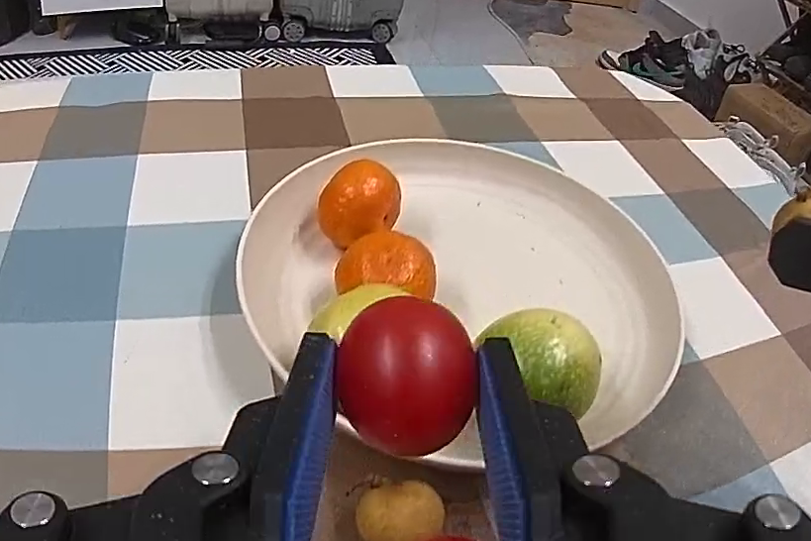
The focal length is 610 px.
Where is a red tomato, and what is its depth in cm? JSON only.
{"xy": [408, 363], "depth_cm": 10.9}
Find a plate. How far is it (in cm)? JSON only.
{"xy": [512, 229], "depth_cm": 31.8}
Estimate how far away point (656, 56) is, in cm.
162.2
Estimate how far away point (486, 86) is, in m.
0.46
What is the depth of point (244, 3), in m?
1.50
